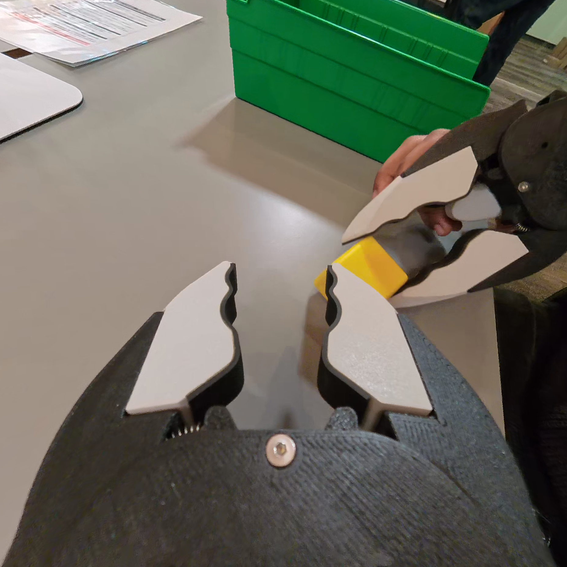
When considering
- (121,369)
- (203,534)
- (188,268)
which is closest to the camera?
(203,534)

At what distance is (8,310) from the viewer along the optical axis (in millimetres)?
155

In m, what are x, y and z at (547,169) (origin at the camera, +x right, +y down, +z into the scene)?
(0.149, -0.064, 0.138)

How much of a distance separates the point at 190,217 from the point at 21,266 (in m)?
0.118

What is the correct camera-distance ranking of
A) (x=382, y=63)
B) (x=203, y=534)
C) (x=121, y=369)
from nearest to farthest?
(x=203, y=534) < (x=121, y=369) < (x=382, y=63)

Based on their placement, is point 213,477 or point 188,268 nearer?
point 213,477

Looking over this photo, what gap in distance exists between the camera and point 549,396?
22.5 cm

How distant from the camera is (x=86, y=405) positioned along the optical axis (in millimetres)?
62

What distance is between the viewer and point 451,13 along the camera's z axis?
4.667 ft

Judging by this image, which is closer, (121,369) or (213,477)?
(213,477)

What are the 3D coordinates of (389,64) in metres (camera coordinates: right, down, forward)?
(0.101, -0.208, 0.232)

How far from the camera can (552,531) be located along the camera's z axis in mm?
189

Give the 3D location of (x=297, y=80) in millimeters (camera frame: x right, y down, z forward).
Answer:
(16, -232, 280)

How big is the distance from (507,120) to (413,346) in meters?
0.158

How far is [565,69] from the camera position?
12.312ft

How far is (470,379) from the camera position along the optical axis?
186 millimetres

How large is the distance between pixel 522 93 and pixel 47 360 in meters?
4.590

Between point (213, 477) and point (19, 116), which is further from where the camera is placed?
point (19, 116)

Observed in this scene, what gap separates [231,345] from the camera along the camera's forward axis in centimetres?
7.8

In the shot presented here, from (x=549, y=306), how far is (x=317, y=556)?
452mm

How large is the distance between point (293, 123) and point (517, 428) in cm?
41.8

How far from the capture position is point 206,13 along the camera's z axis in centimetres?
46.1

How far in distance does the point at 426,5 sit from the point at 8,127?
2391 mm
